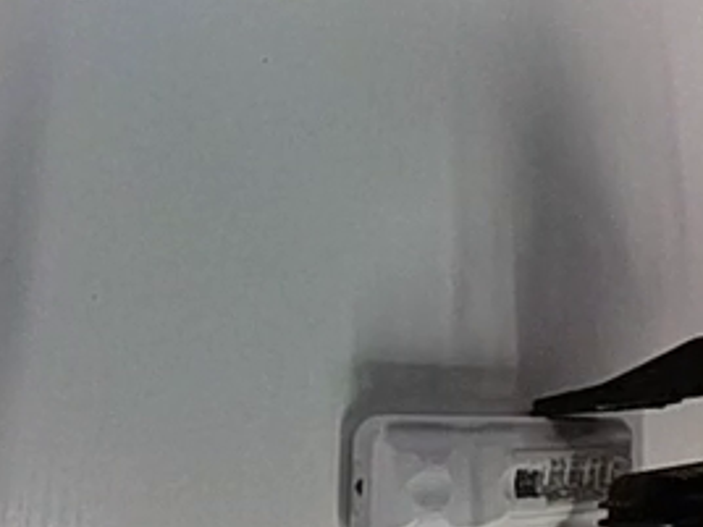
Q1. Depth order question: does the surface at (281, 132) come after the surface at (607, 302) going away from the camera? Return JSON.
A1. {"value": false}

Q2. What's the 3D distance the surface at (457, 53) to the surface at (549, 470) in centimetres? Return JSON.
A2. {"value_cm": 17.1}

Q3. is the camera less than 21cm away from the surface at (74, 378)
Return JSON.
A3. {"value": false}

Q4. How far back from the lens is the surface at (457, 53) in centimetres? Return JSON.
A4. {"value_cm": 36.2}

Q5. How far does the camera sit from the surface at (549, 470) in centimetres? Return JSON.
A5. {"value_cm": 32.3}

